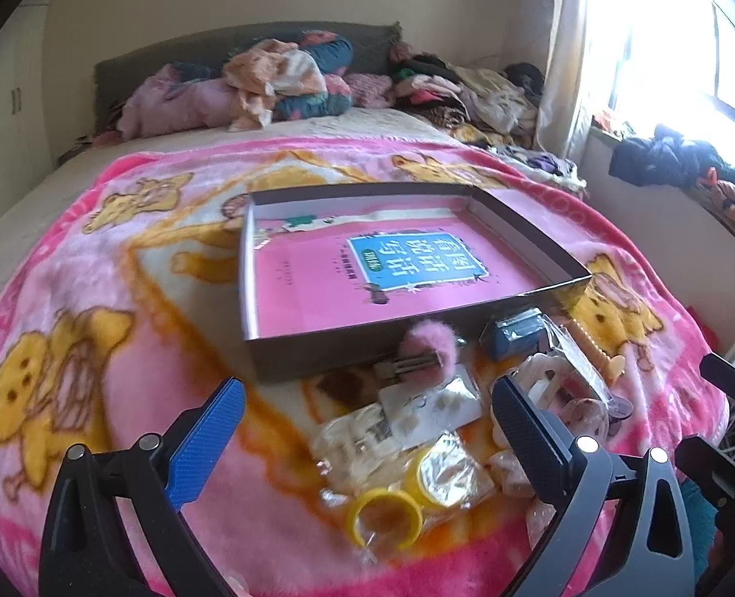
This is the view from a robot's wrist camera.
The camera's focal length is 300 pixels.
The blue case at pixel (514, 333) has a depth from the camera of 18.9 cm.
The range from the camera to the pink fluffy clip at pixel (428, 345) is 16.2 cm.
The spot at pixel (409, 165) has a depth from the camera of 54.5 cm.
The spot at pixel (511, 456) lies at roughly 13.8 cm from the camera.
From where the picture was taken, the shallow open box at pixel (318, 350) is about 16.9 cm away.
